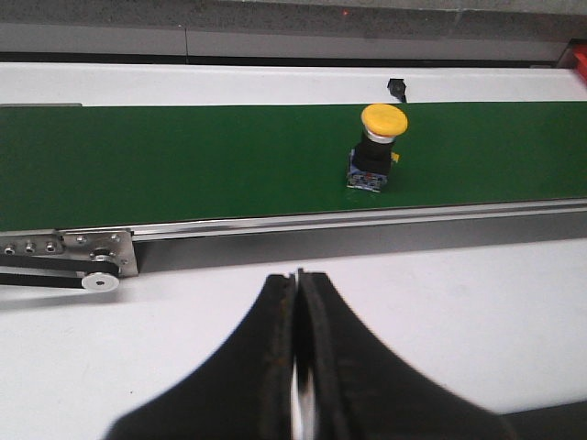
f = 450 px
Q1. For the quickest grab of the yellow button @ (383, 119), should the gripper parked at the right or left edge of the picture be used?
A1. right

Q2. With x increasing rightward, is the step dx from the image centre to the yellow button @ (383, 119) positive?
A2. yes

